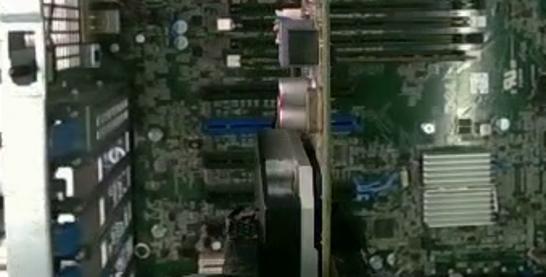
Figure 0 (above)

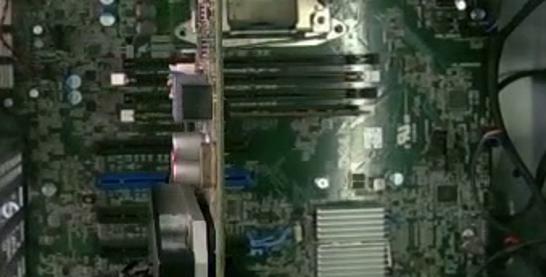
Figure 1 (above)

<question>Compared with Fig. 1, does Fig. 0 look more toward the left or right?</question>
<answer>left</answer>
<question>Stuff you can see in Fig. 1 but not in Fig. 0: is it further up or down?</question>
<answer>up</answer>
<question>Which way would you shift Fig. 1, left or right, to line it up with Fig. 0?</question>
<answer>right</answer>
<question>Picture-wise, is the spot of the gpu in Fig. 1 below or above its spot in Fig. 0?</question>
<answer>below</answer>
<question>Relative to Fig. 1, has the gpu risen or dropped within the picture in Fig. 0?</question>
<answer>risen</answer>
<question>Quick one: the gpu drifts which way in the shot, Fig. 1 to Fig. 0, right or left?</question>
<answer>right</answer>
